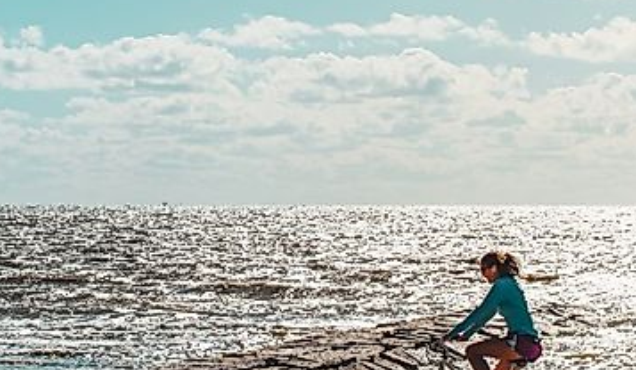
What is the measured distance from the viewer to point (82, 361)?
1489 inches

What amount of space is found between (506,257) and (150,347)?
2879 cm

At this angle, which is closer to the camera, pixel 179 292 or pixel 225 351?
pixel 225 351

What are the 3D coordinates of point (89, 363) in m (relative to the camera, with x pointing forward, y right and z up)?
(37.47, -4.90, -3.85)

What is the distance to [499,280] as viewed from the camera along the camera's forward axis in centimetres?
1431

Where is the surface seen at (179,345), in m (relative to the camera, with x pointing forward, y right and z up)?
(42.81, -3.41, -3.96)

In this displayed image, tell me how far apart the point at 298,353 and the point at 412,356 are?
2.91 metres

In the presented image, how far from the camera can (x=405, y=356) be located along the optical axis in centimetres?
3785

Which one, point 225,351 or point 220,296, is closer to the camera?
point 225,351

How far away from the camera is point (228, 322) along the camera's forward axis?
2021 inches

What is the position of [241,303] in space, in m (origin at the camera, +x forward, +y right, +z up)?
(61.31, -2.69, -4.17)

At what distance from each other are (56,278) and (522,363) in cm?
6203

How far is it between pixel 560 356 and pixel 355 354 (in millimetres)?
5335

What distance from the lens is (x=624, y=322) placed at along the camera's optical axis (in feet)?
167

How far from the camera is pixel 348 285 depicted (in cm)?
7469

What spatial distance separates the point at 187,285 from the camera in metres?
71.8

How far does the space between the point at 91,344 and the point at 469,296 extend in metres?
29.7

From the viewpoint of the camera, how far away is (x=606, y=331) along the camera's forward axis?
4742 cm

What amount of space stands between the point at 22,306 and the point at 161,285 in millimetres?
14663

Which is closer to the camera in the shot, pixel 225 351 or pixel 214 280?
pixel 225 351

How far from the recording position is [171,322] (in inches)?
2013
